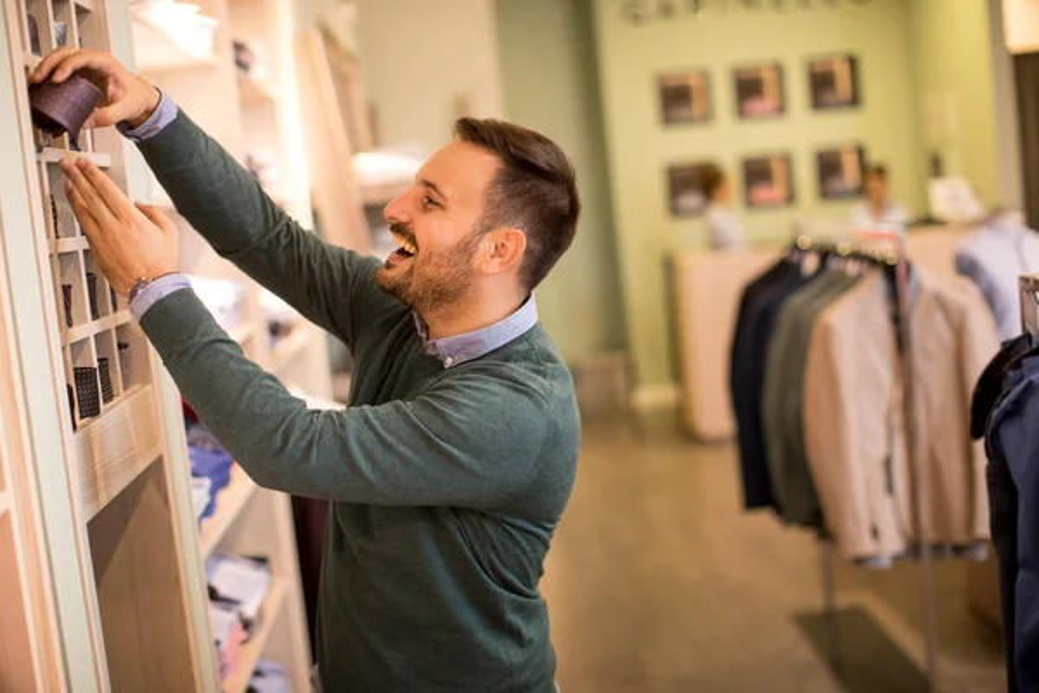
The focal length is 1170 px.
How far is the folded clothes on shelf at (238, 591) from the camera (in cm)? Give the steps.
Opposite edges: (249, 557), (249, 627)
Real span ≈ 15.0 cm
Apparent span = 627 − 557 = 70 px
Distance = focal length × real span ÷ apparent span = 1170 × 15.0 ÷ 70 = 250.7 cm
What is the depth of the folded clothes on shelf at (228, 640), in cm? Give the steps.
Opposite edges: (211, 602), (226, 676)
Real span ≈ 14.8 cm
Apparent span = √((226 − 211)² + (676 − 602)²) = 76 px
Distance = focal length × real span ÷ apparent span = 1170 × 14.8 ÷ 76 = 227.8 cm
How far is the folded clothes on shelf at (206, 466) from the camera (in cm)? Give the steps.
Opposite edges: (197, 422), (209, 517)
Real span ≈ 18.7 cm
Apparent span = √((209 − 197)² + (517 − 422)²) = 96 px
Distance = focal length × real span ÷ apparent span = 1170 × 18.7 ÷ 96 = 227.9 cm
